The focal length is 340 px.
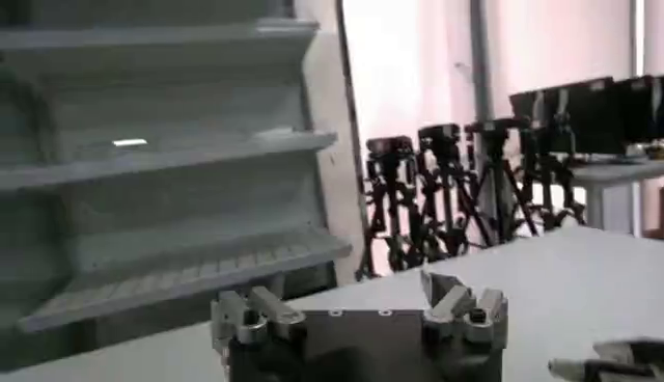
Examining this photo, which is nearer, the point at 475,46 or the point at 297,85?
the point at 297,85

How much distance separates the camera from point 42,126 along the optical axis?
3.744 feet

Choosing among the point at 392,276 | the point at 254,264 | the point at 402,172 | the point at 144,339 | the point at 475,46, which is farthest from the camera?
the point at 475,46

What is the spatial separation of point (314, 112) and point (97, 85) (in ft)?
2.637

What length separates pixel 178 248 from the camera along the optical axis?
51.16 inches

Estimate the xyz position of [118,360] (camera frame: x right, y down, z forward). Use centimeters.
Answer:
(-31.2, 24.1, 49.4)

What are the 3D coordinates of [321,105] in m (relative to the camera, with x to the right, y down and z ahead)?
(-0.052, -0.385, 1.467)

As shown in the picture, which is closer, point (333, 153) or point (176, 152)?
point (176, 152)

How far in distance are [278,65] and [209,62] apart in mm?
285

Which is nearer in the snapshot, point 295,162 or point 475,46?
point 295,162

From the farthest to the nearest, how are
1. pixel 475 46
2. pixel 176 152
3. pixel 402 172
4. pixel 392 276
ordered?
1. pixel 475 46
2. pixel 402 172
3. pixel 176 152
4. pixel 392 276

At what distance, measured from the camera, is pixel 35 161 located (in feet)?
3.673

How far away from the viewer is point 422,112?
1836 mm

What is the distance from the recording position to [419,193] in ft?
4.461

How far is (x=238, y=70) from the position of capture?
134.4 cm

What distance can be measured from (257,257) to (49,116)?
866 mm

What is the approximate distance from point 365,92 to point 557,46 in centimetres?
134.5

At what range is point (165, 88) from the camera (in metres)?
1.268

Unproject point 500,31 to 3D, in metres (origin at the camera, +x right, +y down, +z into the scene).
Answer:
(0.957, -0.934, 1.941)

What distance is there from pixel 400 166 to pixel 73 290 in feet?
3.834

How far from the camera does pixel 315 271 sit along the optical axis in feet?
4.736

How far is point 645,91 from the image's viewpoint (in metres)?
1.454

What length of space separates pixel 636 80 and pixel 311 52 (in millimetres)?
1403
